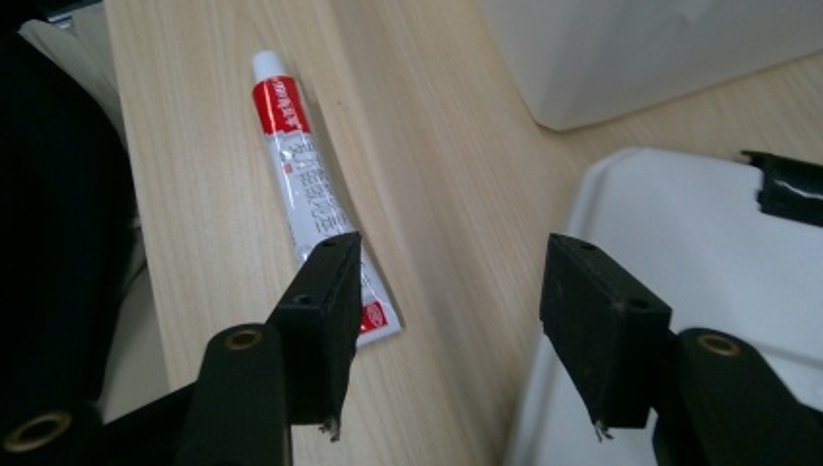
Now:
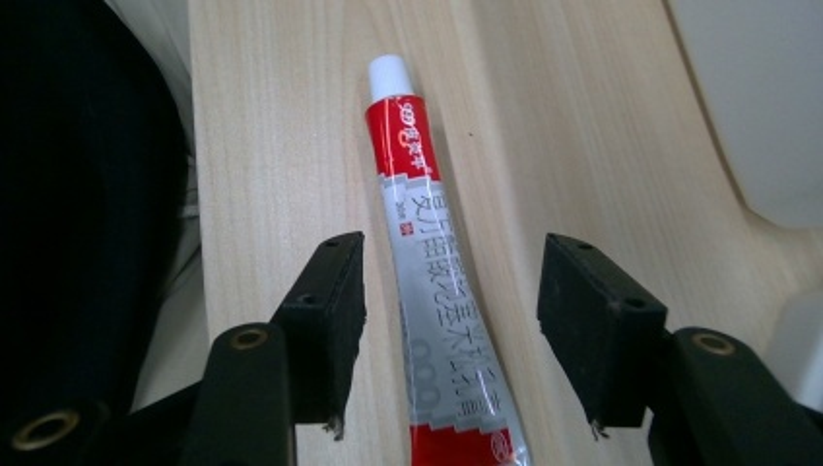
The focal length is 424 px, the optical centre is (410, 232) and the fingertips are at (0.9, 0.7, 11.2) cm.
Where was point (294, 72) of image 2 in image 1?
[201, 78]
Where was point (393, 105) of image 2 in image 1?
[269, 84]
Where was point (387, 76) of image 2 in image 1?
[265, 65]
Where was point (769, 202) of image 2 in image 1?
[542, 109]
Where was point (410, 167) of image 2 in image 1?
[286, 126]
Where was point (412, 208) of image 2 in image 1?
[290, 155]
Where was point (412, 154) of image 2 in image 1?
[286, 116]
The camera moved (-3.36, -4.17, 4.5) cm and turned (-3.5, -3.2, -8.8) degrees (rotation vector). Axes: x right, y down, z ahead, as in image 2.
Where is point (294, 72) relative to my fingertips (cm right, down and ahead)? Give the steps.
In image 1: (201, 78)
Lens distortion: small
Without the rotation = (201, 78) rotated by (3.5, 3.2, 8.8) degrees = (252, 23)
Disparity in y = 23 - 72 = -49 px
Pixels from centre = 23 - 232 = -209 px
Depth = (focal length * move down - pixels from centre * move ahead) / disparity = (424 * (-4.17) - (-209) * 4.5) / (-49) = (-1768.08 - (-940.5)) / (-49) = -827.58 / (-49) = 16.9 cm
Right of the camera = (x - centre x) * depth / focal length = (294 - 410) * 16.9 / 424 = -4.6 cm
Down from the camera = (y - centre y) * depth / focal length = (72 - 232) * 16.9 / 424 = -6.4 cm
Offset = (right, down, depth) - fingertips = (-4.6, -6.4, 16.9) - (0.9, 0.7, 11.2) = (-5.5, -7.1, 5.7) cm
Between the fingers? no
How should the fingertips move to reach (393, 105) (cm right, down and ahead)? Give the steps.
In image 1: (269, 84)
Lens distortion: small
Without the rotation = (269, 84) rotated by (3.5, 3.2, 8.8) degrees = (318, 38)
Disparity in x = 318 - 393 = -75 px
Pixels from centre = 318 - 410 = -92 px
Depth = (focal length * move right - pixels from centre * move ahead) / disparity = (424 * (-3.36) - (-92) * 4.5) / (-75) = (-1424.64 - (-414)) / (-75) = -1010.64 / (-75) = 13.5 cm
Right of the camera = (x - centre x) * depth / focal length = (393 - 410) * 13.5 / 424 = -0.5 cm
Down from the camera = (y - centre y) * depth / focal length = (105 - 232) * 13.5 / 424 = -4.0 cm
Offset = (right, down, depth) - fingertips = (-0.5, -4.0, 13.5) - (0.9, 0.7, 11.2) = (-1.4, -4.7, 2.3) cm
Between the fingers? no
